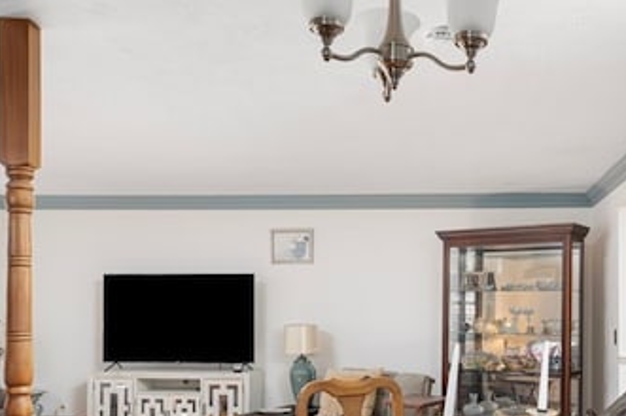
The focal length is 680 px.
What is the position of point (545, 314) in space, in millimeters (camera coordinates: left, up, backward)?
(-1818, -831, -5114)

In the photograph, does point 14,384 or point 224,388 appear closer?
point 14,384

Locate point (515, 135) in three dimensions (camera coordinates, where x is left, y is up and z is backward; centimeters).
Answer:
(-120, 43, -400)

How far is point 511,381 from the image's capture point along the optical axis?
522cm

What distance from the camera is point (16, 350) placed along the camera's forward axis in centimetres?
270

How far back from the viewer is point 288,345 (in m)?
5.78

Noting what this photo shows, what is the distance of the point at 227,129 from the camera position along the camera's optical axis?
4.16m

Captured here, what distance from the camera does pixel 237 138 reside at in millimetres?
4376

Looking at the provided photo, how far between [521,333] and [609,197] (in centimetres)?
127

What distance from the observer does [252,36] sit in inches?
108

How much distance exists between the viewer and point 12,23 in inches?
107

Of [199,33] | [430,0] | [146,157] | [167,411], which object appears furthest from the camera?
[167,411]

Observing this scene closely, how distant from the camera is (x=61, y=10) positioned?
8.54 feet

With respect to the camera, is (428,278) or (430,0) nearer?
(430,0)

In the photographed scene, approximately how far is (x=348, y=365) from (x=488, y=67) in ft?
12.1

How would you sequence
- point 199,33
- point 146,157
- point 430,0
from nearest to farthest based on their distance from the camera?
point 430,0 < point 199,33 < point 146,157

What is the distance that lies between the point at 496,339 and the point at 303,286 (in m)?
1.81

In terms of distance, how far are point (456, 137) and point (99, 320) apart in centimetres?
395

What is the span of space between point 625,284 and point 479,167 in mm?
1376

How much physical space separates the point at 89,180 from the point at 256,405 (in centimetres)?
233

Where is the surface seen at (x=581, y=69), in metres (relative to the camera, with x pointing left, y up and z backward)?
(-1.14, 0.59, -2.86)

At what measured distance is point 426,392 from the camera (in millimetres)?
5402

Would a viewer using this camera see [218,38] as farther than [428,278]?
No
